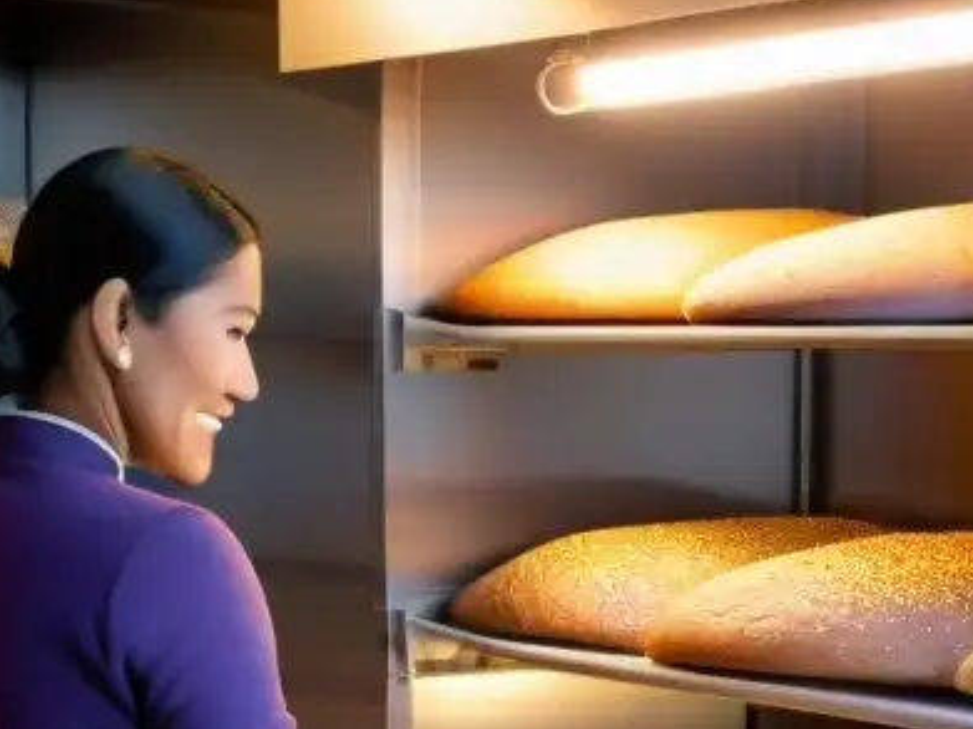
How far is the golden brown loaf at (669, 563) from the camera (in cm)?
221.5
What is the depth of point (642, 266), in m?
2.182
